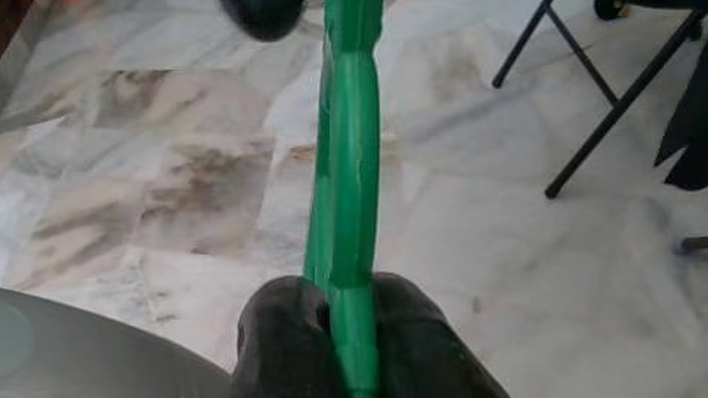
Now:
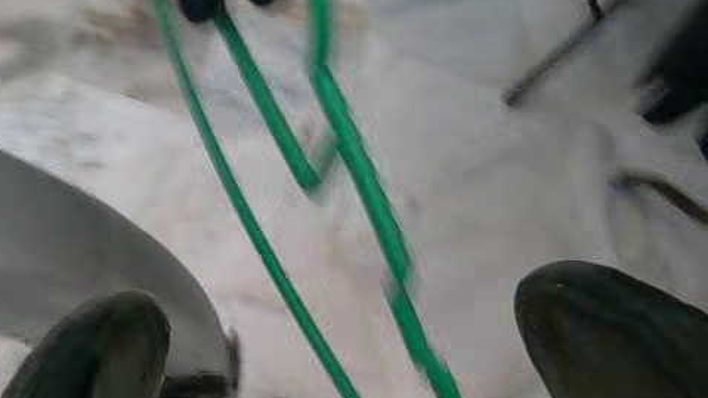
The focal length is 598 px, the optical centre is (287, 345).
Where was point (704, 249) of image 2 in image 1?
out of view
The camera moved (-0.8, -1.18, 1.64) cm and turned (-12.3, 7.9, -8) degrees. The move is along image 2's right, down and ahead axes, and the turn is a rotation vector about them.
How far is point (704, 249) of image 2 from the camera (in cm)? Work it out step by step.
Same point in image 1: out of view, so can't triangulate
Estimated depth ≈ 85.1 cm
